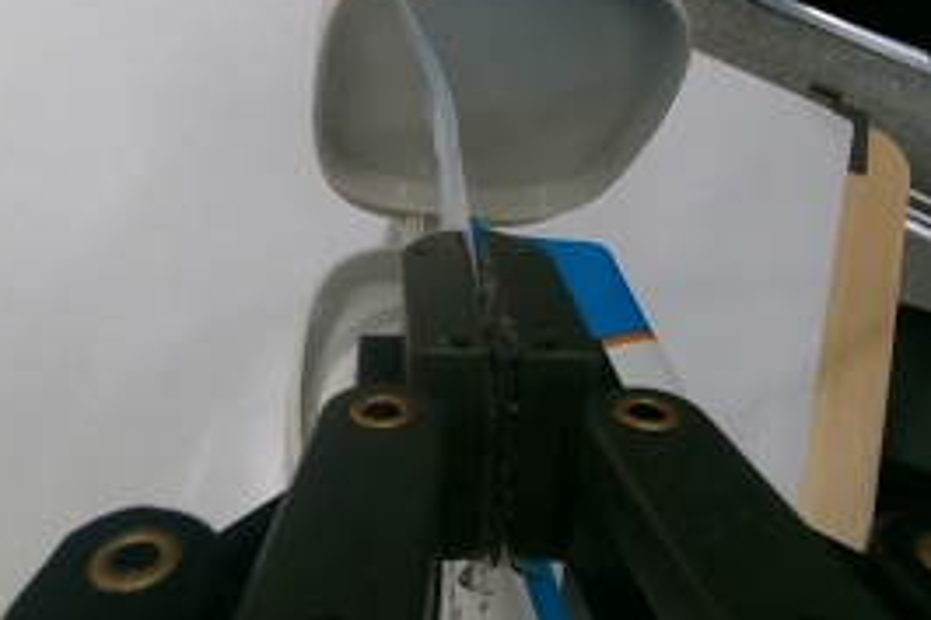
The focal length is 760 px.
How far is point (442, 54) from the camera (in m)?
0.150
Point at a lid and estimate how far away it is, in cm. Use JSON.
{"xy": [547, 5], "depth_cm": 14.1}
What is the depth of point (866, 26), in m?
1.319
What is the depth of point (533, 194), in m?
0.189
